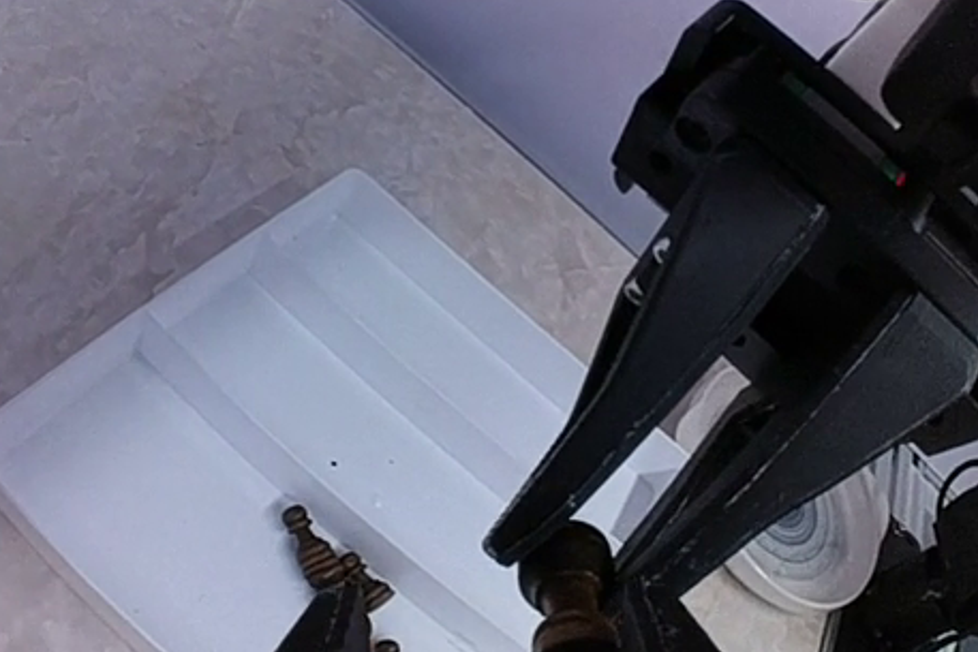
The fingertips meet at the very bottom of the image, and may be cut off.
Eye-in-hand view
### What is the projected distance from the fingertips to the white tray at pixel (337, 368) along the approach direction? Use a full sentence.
Along the tool axis, the white tray at pixel (337, 368) sits beyond the tool tip by 25.0 centimeters.

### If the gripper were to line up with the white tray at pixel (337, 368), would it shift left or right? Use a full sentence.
To reach the white tray at pixel (337, 368), the hand has to go left.

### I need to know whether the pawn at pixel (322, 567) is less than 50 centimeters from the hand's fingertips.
Yes.

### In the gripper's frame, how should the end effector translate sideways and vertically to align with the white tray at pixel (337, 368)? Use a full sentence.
Aligning the claw with the white tray at pixel (337, 368) in the gripper's own frame takes 7.5 centimeters to the left and 13.5 centimeters down.

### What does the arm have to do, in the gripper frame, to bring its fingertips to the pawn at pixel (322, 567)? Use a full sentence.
The TCP reaches the pawn at pixel (322, 567) after a tool-frame translation of 6.8 centimeters to the left, 16.1 centimeters down and 14.1 centimeters forward.

